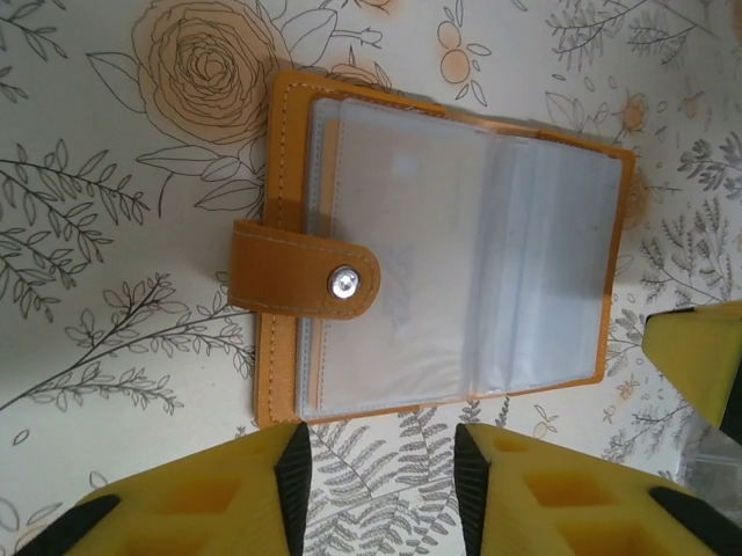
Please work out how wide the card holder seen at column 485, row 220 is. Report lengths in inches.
About 4.1 inches
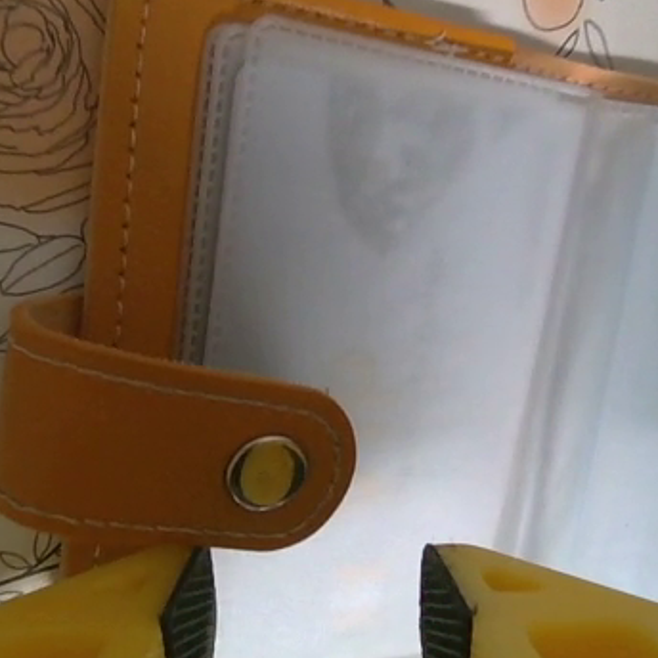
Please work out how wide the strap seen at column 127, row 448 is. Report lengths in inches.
About 0.9 inches
